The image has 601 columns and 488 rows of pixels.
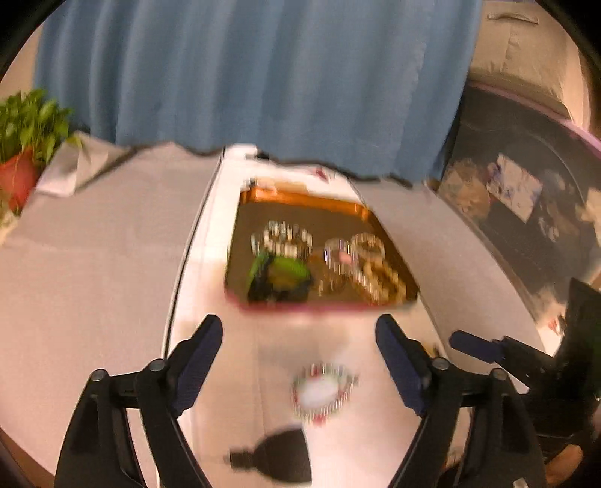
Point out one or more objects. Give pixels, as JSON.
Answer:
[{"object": "table", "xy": [94, 263]}]

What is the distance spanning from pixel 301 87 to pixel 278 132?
12.1 cm

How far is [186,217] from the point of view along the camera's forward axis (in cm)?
33.2

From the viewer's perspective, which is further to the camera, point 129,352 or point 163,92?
point 163,92

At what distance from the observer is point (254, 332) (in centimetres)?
22.0

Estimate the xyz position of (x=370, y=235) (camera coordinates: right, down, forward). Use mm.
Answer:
(126, -33, 393)

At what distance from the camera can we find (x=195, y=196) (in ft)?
1.252

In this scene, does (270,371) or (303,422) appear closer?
(303,422)

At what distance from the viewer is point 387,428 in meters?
0.161

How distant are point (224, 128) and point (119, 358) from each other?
52.7cm

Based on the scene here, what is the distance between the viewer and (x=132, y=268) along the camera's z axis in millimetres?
236

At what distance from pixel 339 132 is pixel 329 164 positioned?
0.099 metres

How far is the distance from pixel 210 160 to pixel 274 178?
0.172 meters

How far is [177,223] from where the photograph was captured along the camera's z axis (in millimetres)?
315

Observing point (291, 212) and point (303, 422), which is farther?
point (291, 212)

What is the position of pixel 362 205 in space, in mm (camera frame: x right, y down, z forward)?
(127, -98, 447)

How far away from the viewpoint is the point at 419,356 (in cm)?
7.4

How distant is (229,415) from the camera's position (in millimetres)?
153
